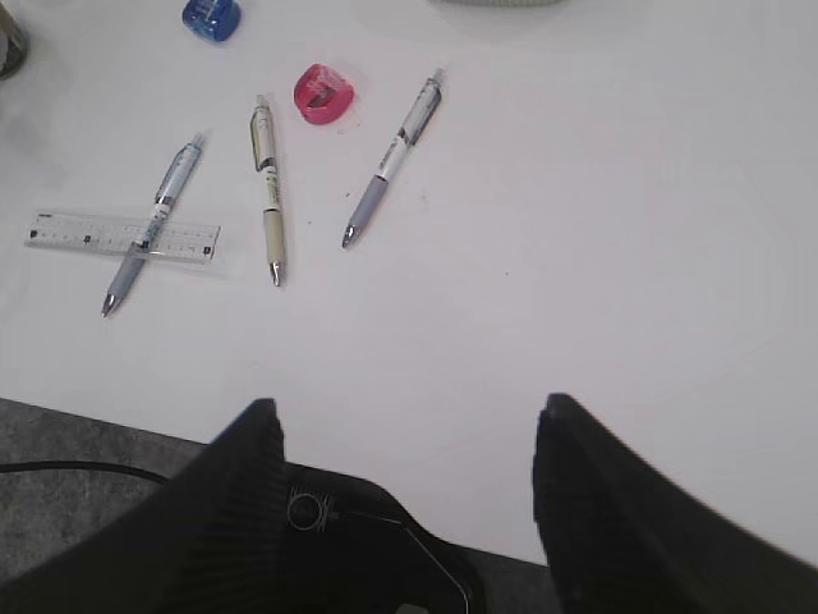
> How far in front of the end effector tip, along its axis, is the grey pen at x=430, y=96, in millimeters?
It's 364 millimeters.
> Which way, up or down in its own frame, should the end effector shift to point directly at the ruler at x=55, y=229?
Shift down.
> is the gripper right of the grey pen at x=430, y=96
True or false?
false
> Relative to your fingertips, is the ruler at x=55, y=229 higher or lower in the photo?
The ruler at x=55, y=229 is higher in the photo.
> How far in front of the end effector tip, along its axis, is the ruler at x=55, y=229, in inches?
The ruler at x=55, y=229: 14.0 inches.
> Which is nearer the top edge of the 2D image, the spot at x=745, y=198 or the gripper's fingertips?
The spot at x=745, y=198 is closer to the top edge than the gripper's fingertips.
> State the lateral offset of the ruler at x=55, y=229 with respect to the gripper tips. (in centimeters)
Close to 25.6 centimeters left.
